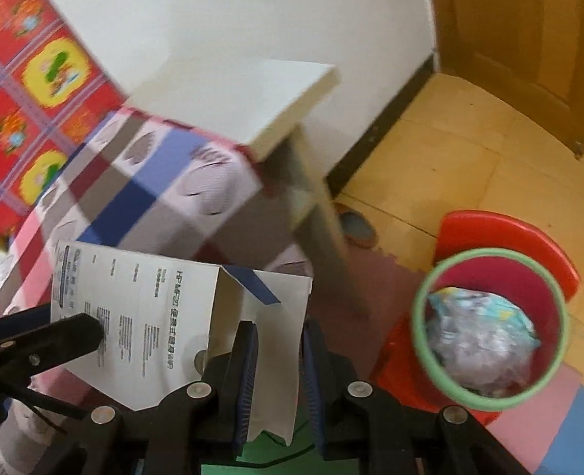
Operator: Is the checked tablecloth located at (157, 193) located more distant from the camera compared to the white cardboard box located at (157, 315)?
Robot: Yes.
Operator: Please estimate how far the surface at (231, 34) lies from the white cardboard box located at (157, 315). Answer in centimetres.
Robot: approx 67.9 centimetres
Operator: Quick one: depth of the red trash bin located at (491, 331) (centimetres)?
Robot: It's about 39.4 centimetres away.
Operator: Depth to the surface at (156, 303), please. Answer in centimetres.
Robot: 12.6 centimetres, roughly.
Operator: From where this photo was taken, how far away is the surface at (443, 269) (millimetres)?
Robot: 429 millimetres, roughly.
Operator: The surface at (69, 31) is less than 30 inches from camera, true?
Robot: Yes.
